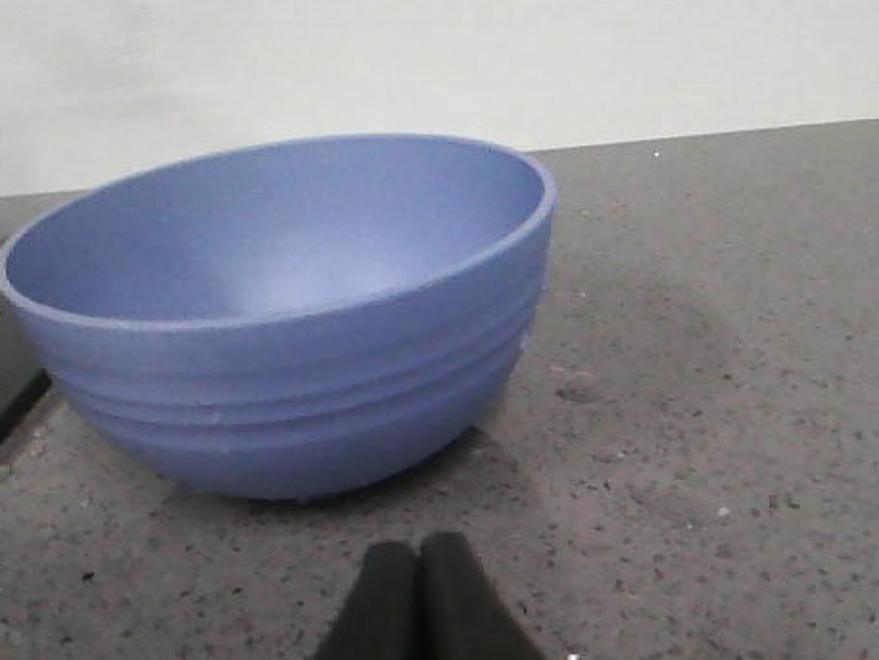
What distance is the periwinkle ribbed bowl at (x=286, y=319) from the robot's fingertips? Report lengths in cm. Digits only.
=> 9.4
